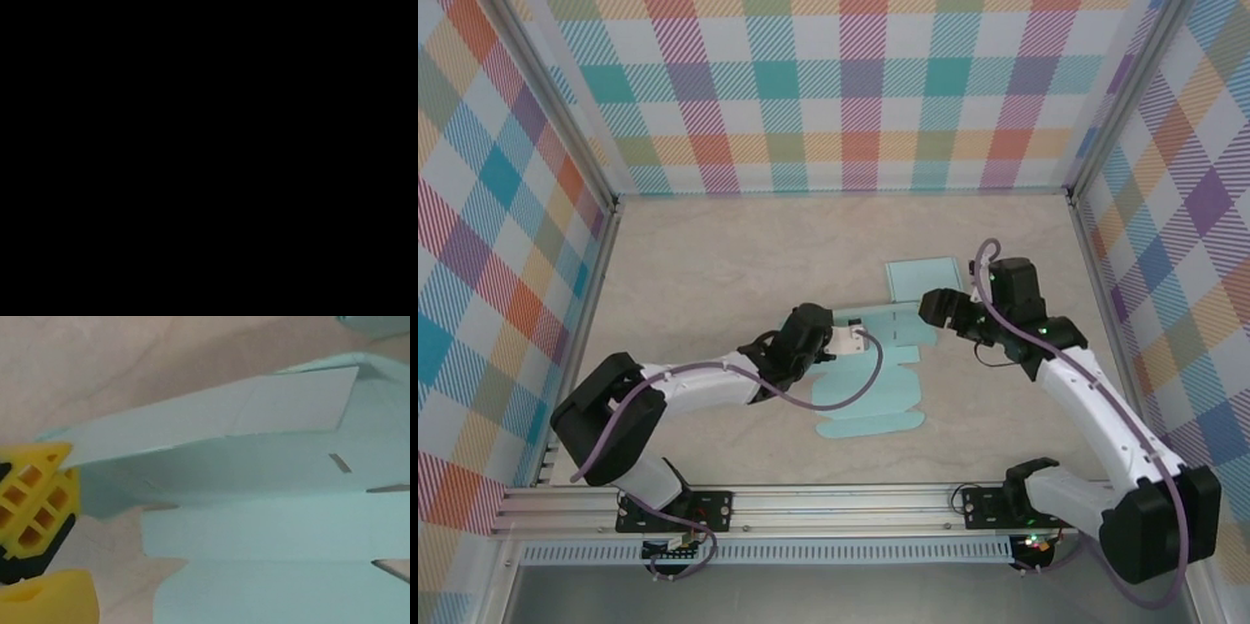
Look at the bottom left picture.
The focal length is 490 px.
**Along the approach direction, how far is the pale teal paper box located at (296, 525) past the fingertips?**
16.9 centimetres.

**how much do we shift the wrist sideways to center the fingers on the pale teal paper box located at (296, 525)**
1.7 centimetres right.

